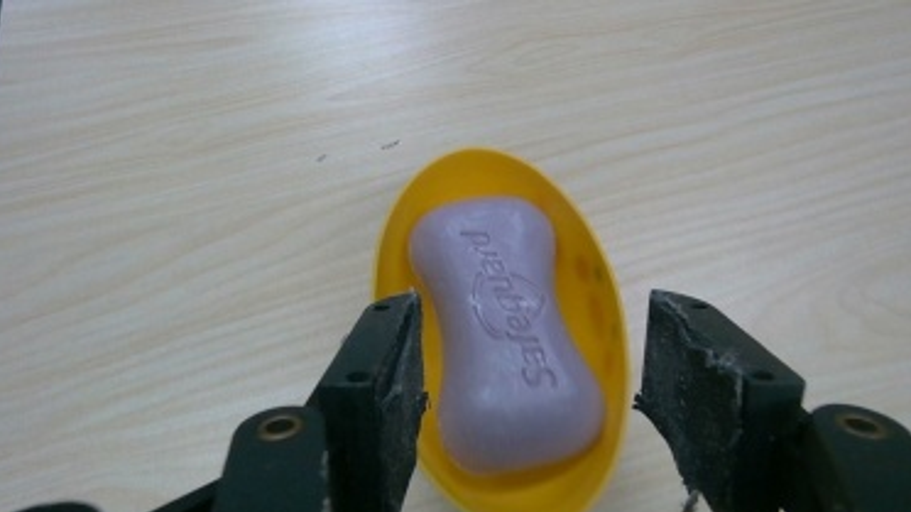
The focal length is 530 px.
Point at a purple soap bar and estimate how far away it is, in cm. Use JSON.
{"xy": [520, 400], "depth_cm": 15.1}
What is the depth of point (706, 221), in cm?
24.4
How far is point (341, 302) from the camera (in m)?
0.221
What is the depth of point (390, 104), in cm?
26.4
